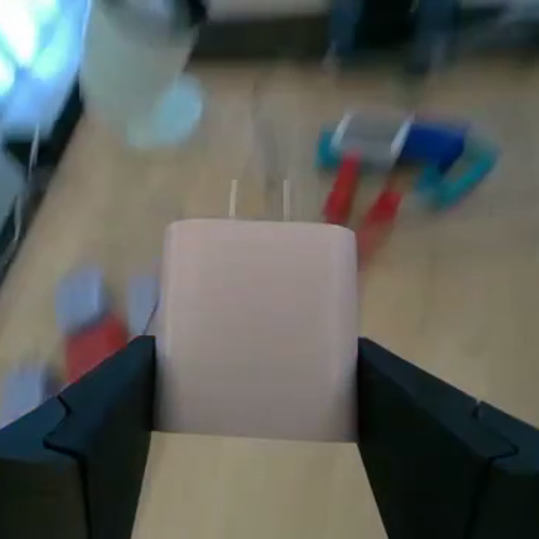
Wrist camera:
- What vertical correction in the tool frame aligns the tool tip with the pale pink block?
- 0.012 m up
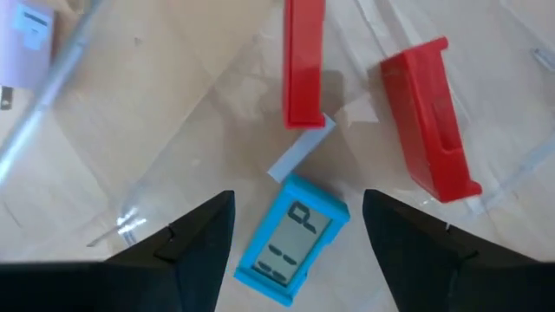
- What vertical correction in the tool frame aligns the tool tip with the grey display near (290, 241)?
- 0.035 m down
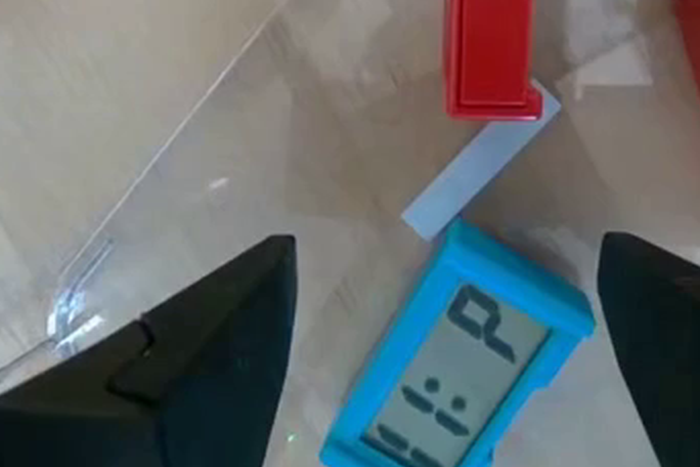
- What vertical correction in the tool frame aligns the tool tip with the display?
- 0.038 m down
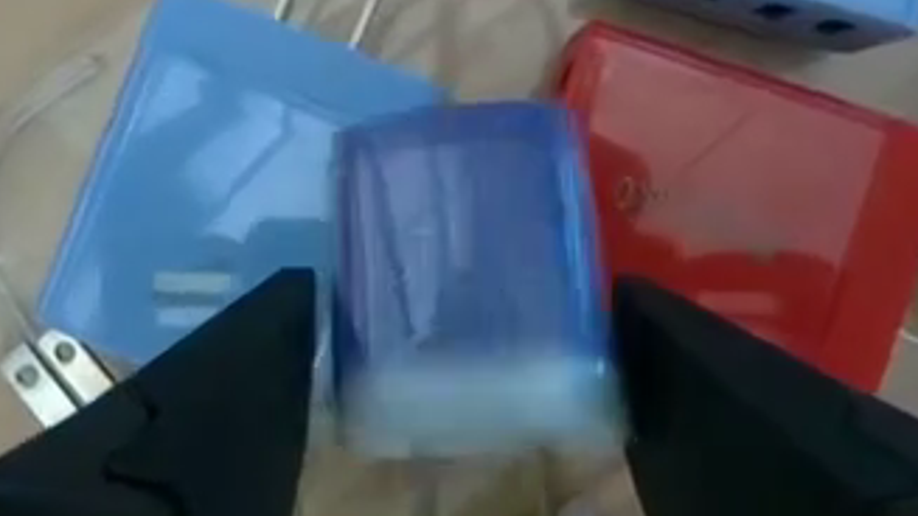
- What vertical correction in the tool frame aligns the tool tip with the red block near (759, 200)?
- 0.005 m up
